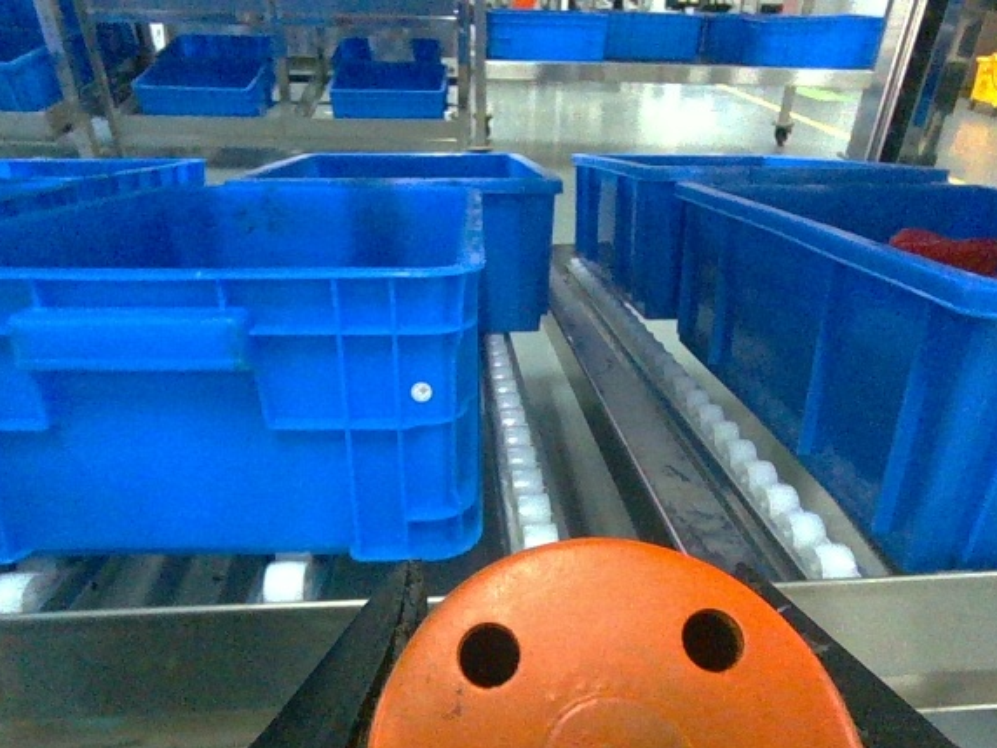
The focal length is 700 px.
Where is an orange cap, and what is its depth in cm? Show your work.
Position in the image: (598, 687)
Edge pixels: (386, 687), (834, 687)
Size in pixels = 834 - 386 = 448 px
Real size ≈ 4.3 cm
Depth = focal length · real size / size in pixels = 700 · 4.3 / 448 = 6.7 cm
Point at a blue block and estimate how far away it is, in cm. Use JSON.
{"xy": [893, 365], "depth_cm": 39.2}
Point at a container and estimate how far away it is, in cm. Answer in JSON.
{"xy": [230, 367], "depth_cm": 31.8}
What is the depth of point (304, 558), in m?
0.40
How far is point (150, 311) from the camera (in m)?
0.32
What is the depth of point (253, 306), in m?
0.32
